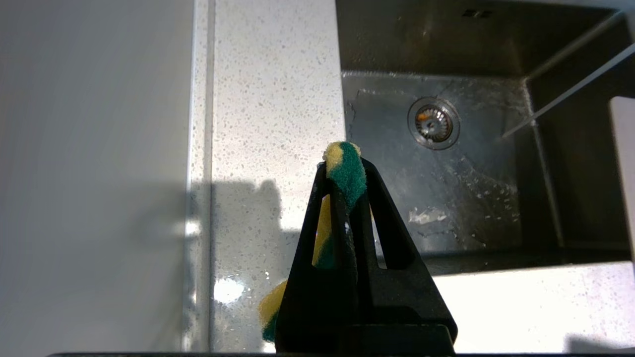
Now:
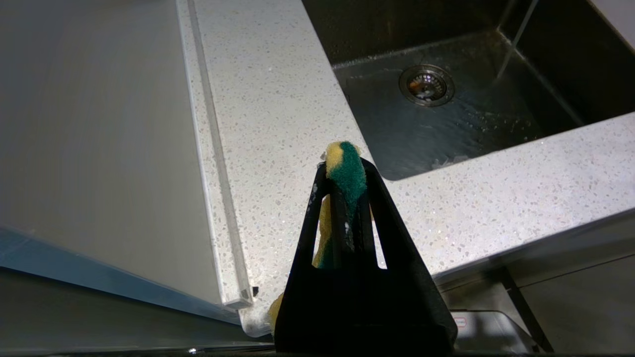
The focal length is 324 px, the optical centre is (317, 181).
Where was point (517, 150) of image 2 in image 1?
[485, 275]
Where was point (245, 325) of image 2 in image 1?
out of view
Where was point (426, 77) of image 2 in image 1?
[437, 113]
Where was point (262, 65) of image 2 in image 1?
[272, 101]
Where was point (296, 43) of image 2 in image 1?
[316, 82]
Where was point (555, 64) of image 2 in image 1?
[558, 148]
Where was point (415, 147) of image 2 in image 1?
[401, 188]
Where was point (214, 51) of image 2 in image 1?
[224, 66]
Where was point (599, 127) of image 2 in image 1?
[562, 269]
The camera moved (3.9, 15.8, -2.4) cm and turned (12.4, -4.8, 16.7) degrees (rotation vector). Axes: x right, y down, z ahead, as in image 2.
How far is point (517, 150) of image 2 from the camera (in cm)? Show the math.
Match in image 1: (485, 275)
Lens distortion: small
Without the rotation = (485, 275) rotated by (-12.4, 4.8, -16.7) degrees = (570, 298)
Shift in y = 298 - 150 = 148 px
Pixels from centre = 298 - 181 = 117 px
Depth = (focal length · move down - pixels from centre · move ahead) / shift = (324 · 15.8 - 117 · (-2.4)) / 148 = (5119.2 - (-280.8)) / 148 = 5400 / 148 = 36.5 cm
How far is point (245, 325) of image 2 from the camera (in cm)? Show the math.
Match in image 1: out of view, so can't triangulate
Depth by eye ≈ 27.9 cm
